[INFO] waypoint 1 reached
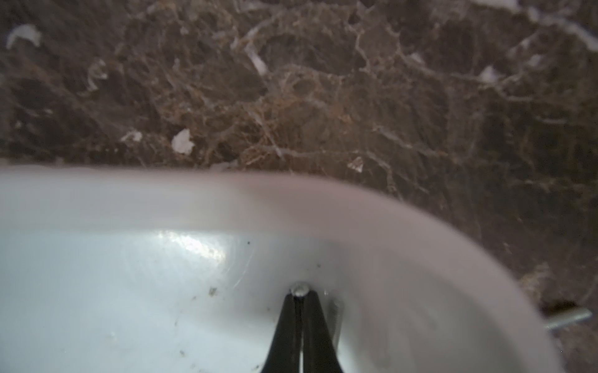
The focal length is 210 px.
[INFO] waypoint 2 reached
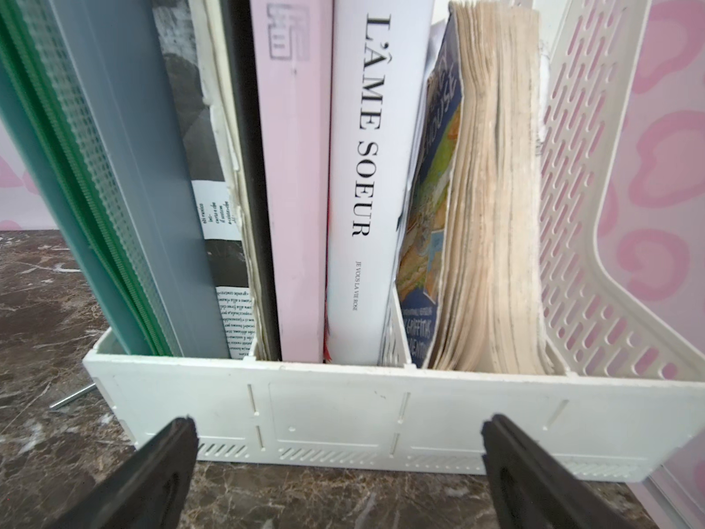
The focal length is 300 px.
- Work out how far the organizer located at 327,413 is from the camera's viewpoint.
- 16.0 centimetres
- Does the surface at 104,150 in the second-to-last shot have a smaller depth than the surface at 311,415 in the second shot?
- yes
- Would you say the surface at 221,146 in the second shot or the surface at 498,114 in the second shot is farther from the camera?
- the surface at 498,114 in the second shot
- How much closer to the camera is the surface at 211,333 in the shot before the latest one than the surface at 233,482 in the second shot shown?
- 8.2 centimetres
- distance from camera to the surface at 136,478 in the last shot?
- 6.6 centimetres
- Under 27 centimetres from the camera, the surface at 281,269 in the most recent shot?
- yes
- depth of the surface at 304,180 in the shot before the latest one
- 8.9 centimetres
